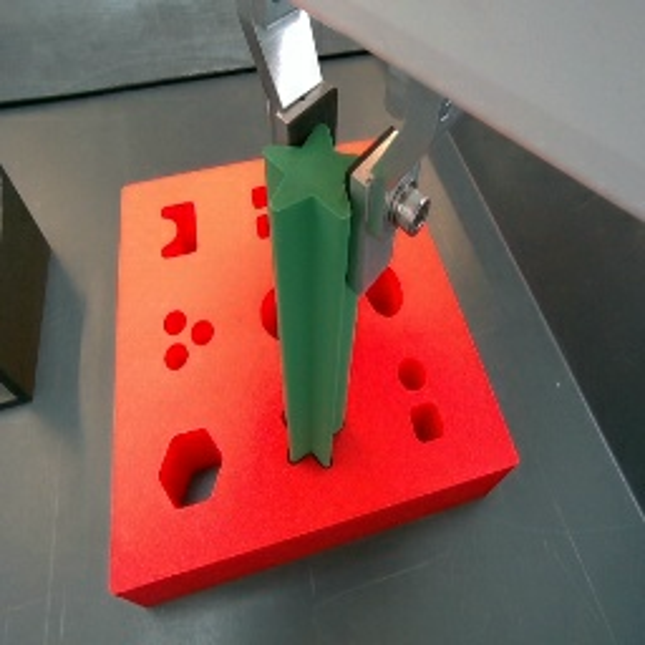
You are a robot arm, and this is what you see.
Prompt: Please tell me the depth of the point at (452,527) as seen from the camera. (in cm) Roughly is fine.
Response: 26 centimeters

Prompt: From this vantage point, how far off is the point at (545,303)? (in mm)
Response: 328 millimeters

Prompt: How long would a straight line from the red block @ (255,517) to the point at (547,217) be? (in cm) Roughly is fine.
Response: 29 centimeters

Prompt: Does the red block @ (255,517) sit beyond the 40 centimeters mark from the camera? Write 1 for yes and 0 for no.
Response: 0

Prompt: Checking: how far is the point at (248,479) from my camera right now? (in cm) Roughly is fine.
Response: 22 centimeters

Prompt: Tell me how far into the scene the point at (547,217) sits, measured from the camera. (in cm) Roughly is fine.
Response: 32 centimeters

